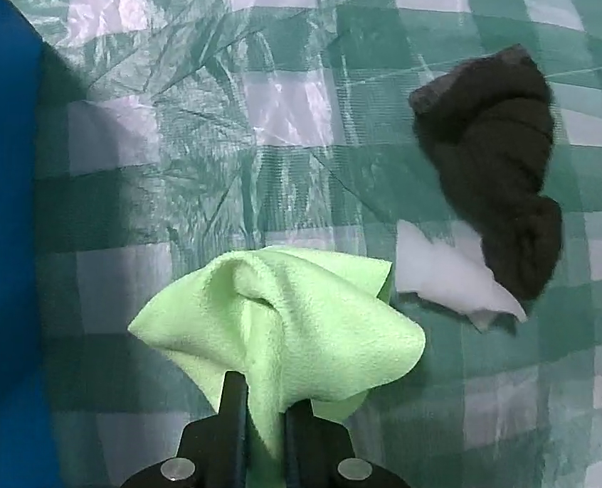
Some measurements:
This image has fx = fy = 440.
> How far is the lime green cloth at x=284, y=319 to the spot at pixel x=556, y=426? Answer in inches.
About 5.6 inches
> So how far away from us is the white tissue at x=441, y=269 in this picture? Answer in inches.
About 5.6 inches
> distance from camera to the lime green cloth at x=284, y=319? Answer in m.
About 0.102 metres
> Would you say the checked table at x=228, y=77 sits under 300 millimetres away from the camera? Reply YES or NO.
YES
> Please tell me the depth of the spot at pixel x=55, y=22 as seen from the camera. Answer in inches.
About 5.9 inches
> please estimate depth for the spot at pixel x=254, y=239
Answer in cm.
About 14.9 centimetres
